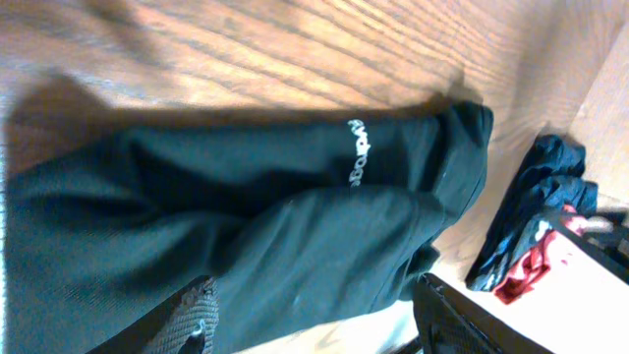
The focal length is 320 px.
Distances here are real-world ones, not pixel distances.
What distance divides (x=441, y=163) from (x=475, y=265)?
20.20 inches

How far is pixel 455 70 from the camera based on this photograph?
0.947ft

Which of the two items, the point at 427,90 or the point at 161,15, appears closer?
the point at 161,15

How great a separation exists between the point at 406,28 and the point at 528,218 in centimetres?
49.5

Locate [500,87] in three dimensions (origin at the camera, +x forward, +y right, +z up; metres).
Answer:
(0.372, 0.215, 0.106)

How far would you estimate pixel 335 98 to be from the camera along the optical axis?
20.5 cm

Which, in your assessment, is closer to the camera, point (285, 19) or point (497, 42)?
point (285, 19)

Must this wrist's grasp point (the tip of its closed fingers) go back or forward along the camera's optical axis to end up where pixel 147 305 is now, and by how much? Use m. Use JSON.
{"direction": "forward", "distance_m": 0.032}

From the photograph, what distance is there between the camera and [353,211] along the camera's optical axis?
0.18m

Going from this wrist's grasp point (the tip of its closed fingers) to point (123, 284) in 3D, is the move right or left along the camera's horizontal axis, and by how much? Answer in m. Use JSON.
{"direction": "left", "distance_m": 0.074}

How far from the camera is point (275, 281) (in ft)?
0.56

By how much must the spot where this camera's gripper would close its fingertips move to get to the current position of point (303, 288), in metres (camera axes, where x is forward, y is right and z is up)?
(0.093, -0.008, -0.032)

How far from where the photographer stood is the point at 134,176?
0.413ft

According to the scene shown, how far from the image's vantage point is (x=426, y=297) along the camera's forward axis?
88mm

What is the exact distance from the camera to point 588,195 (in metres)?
0.67

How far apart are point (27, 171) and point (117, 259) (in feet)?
0.15

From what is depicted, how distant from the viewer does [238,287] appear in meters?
0.15

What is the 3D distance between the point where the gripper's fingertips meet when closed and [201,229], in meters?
0.07

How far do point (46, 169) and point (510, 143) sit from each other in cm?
54.7

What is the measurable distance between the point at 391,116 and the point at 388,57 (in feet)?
0.16

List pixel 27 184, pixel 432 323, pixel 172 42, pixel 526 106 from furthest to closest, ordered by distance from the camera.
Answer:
pixel 526 106
pixel 172 42
pixel 27 184
pixel 432 323

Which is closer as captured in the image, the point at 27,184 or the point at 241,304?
the point at 27,184

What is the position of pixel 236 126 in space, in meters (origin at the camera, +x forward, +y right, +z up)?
(0.164, -0.042, 0.026)

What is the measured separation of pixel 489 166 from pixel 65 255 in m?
0.50

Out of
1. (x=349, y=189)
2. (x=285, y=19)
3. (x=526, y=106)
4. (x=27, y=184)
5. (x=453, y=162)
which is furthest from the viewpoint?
(x=526, y=106)

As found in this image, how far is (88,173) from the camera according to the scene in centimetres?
11.6

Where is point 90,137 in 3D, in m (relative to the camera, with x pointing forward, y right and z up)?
(0.125, -0.090, 0.016)
